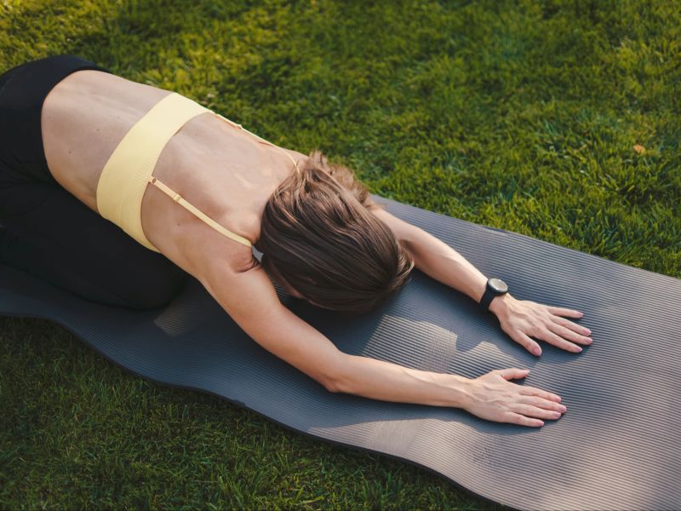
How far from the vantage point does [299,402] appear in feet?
8.82

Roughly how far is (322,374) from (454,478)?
0.66 metres

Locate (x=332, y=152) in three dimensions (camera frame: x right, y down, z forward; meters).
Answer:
(-0.05, -0.64, 3.96)

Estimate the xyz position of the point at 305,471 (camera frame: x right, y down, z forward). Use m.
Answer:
(-0.15, 0.89, 2.63)

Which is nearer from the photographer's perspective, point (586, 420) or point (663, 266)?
point (586, 420)

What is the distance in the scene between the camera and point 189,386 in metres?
2.76

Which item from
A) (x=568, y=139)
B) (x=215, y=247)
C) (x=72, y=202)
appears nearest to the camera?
(x=215, y=247)

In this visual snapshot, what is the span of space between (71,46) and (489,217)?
3034mm

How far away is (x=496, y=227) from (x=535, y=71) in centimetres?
136

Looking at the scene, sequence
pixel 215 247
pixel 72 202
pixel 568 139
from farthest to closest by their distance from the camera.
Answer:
pixel 568 139
pixel 72 202
pixel 215 247

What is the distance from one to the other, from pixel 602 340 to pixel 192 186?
190cm

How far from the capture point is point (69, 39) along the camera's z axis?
4365mm

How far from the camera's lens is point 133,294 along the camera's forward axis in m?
2.92

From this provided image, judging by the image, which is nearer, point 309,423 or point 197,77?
point 309,423

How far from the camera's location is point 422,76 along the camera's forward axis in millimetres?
4192

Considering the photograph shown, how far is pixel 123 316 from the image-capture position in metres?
3.03

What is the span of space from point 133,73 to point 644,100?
3294 millimetres

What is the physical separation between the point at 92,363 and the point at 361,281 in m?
1.37

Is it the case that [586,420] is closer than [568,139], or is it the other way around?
[586,420]

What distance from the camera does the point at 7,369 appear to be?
2947mm

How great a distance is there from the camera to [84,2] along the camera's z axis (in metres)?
4.49

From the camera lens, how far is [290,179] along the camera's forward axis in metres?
2.58

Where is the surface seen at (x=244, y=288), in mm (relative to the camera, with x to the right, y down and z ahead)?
(-368, 126, 2447)
